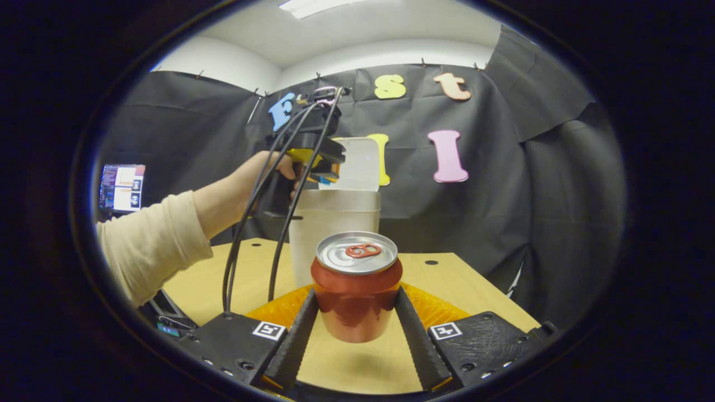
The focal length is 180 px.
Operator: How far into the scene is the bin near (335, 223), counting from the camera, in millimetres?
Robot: Maybe 348 millimetres.
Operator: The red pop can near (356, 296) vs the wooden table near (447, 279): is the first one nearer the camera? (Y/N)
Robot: Y
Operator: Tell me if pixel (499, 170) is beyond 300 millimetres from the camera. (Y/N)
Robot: Y
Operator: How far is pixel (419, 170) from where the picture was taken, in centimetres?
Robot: 77.4 centimetres, roughly.
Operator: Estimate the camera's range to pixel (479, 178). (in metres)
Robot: Maybe 0.685 metres.
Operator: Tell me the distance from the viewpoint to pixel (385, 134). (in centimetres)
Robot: Maybe 83.9 centimetres.
